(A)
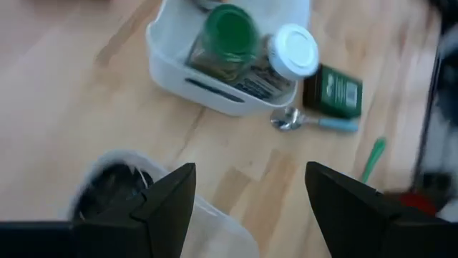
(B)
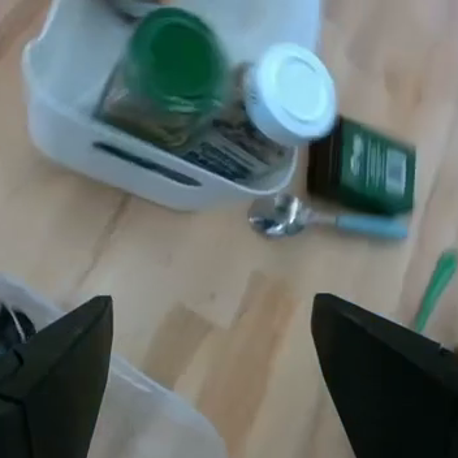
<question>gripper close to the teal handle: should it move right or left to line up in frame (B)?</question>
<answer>right</answer>
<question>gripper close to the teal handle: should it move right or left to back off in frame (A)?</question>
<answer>left</answer>
